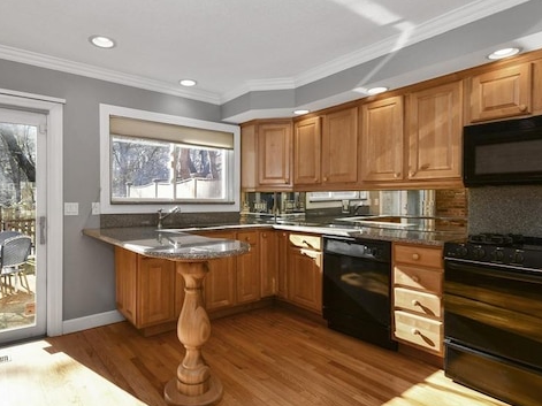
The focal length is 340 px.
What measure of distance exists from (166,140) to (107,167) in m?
0.69

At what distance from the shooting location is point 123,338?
9.03 ft

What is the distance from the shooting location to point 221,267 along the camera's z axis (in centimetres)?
326

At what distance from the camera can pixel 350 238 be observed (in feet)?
9.75

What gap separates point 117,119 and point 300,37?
1.85 m

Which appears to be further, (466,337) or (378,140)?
(378,140)

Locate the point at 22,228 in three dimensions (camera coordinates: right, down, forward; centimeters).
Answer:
(-215, 22, 267)

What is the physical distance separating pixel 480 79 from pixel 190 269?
2419mm

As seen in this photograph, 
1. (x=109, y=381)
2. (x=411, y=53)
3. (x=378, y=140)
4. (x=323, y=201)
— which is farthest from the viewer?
(x=323, y=201)

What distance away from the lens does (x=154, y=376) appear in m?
2.21

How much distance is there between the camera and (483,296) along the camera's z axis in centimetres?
225

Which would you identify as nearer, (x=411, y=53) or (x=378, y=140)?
(x=411, y=53)

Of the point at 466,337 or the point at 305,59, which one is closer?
the point at 466,337

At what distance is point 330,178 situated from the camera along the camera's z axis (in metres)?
3.53

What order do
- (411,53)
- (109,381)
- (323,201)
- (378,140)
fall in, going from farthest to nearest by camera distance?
(323,201) → (378,140) → (411,53) → (109,381)

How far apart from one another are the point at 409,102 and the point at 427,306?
164 centimetres

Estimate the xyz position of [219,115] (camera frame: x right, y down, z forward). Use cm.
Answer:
(-63, -104, 391)

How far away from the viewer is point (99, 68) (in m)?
2.91

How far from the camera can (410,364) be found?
262cm

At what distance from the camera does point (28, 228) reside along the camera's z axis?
270cm

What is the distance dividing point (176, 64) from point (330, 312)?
8.66 feet

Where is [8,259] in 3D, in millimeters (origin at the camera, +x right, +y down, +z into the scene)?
(-2243, 482, 2634)

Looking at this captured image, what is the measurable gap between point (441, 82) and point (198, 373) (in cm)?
273
